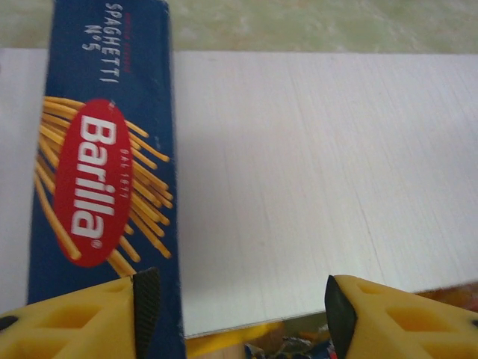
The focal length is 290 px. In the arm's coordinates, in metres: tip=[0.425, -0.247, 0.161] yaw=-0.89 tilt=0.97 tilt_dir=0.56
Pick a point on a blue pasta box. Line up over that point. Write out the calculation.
Blue pasta box: at (103, 217)
Going straight down, the gripper lands at: (217, 292)
Error right in the picture ≈ -0.057 m
Error up in the picture ≈ 0.026 m
Picture right, in the arm's axes = (cos(yaw), sin(yaw)) = (cos(-0.89), sin(-0.89)) = (0.629, -0.777)
Picture up, in the arm's axes = (-sin(yaw), cos(yaw)) = (0.777, 0.629)
Move = error right × picture right + error up × picture up = -0.057 × (0.629, -0.777) + 0.026 × (0.777, 0.629) = (-0.016, 0.061) m
Target = tip + move = (0.425, -0.247) + (-0.016, 0.061) = (0.409, -0.186) m
Length of the move = √((-0.016)² + 0.061²) = 0.063 m
Lined up to begin with (within 0.02 m)? 0.063 ≥ 0.02, so no
